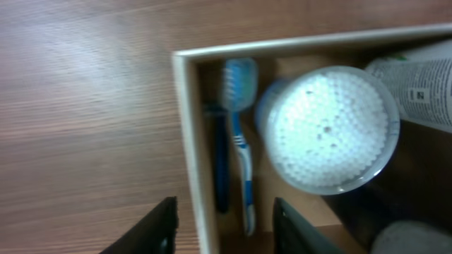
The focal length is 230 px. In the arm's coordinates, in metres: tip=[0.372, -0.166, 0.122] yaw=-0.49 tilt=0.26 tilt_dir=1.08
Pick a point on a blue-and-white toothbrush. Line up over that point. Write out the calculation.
Blue-and-white toothbrush: pixel (239, 89)
Spot straight below the gripper: (225, 136)
Error right in the picture ~ 0.009 m
Error up in the picture ~ 0.047 m
Picture right, in the arm's axes = (cos(yaw), sin(yaw)) = (cos(-0.49), sin(-0.49)) = (0.882, -0.471)
Picture up, in the arm's axes = (-sin(yaw), cos(yaw)) = (0.471, 0.882)
Move = error right * picture right + error up * picture up = 0.009 * (0.882, -0.471) + 0.047 * (0.471, 0.882) = (0.030, 0.037) m
Goal = tip + move = (0.372, -0.166) + (0.030, 0.037) = (0.402, -0.129) m
Distance to move = sqrt(0.030**2 + 0.037**2) = 0.048 m
Lined up to begin with (within 0.02 m)? 0.048 >= 0.02, so no
